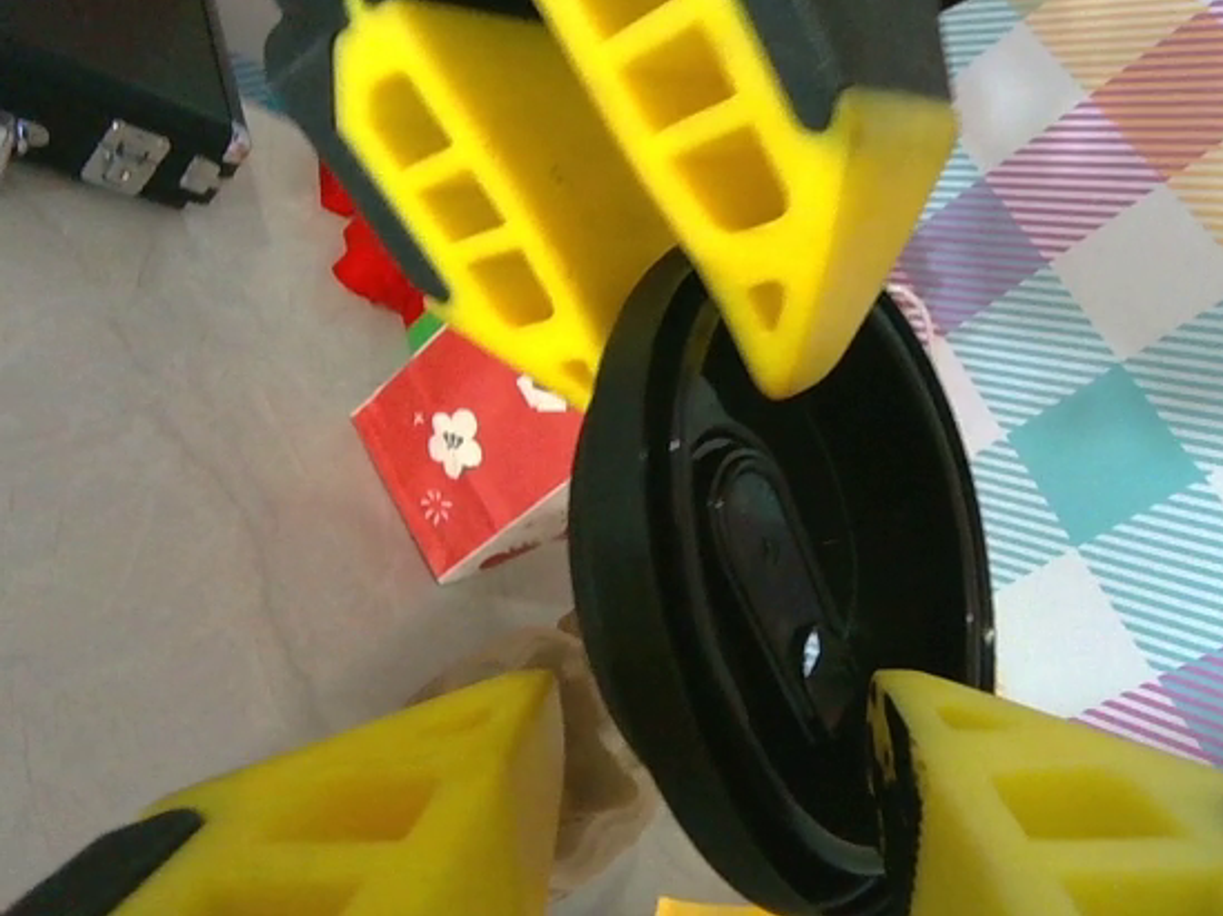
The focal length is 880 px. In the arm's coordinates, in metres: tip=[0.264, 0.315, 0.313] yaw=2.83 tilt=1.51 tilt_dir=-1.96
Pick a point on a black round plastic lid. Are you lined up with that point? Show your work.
Black round plastic lid: at (760, 587)
Going straight down, the gripper lands at: (716, 718)
Gap right in the image ≈ 0.006 m
Gap up in the image ≈ 0.023 m
Image right, in the arm's axes = (cos(yaw), sin(yaw)) = (cos(2.83), sin(2.83)) = (-0.952, 0.307)
Image up, in the arm's axes = (-sin(yaw), cos(yaw)) = (-0.307, -0.952)
Move = gap right * image right + gap up * image up = 0.006 * (-0.952, 0.307) + 0.023 * (-0.307, -0.952) = (-0.013, -0.020) m
New position = tip + move = (0.264, 0.315) + (-0.013, -0.020) = (0.251, 0.295) m
Length of the move = sqrt((-0.013)^2 + (-0.020)^2) = 0.024 m
Lined up (within 0.02 m)? 0.024 >= 0.02, so no
